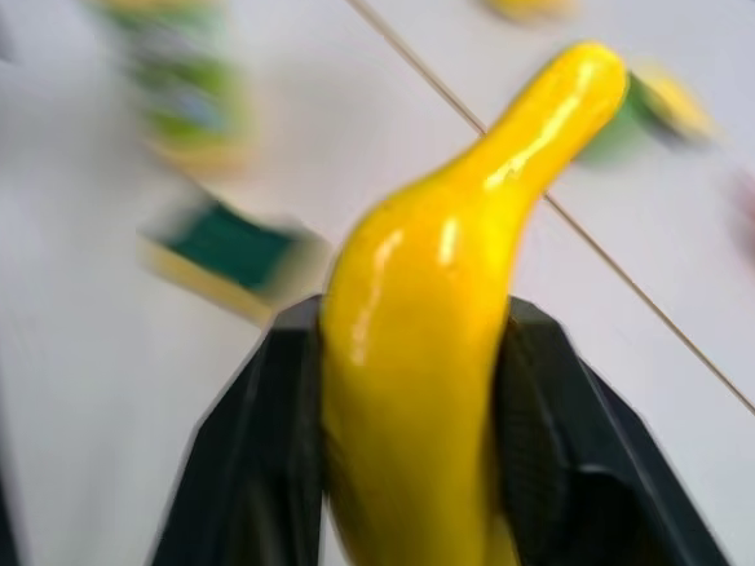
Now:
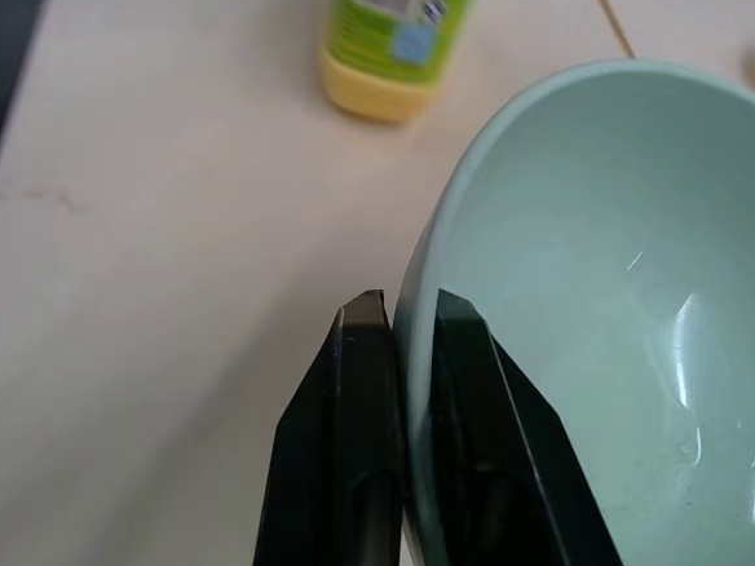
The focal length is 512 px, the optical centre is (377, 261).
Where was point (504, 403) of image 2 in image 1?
on the gripper
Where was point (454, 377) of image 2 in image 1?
on the gripper
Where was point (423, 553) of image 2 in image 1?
on the gripper
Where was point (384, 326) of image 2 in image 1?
on the gripper
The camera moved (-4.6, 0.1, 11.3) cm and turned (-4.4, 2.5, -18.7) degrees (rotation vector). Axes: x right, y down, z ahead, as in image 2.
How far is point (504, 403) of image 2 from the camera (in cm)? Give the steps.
Same point in image 1: it moves with the camera, so can't triangulate
Depth ≈ 6.3 cm
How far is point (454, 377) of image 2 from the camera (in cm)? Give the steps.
Same point in image 1: it moves with the camera, so can't triangulate
Depth ≈ 6.5 cm
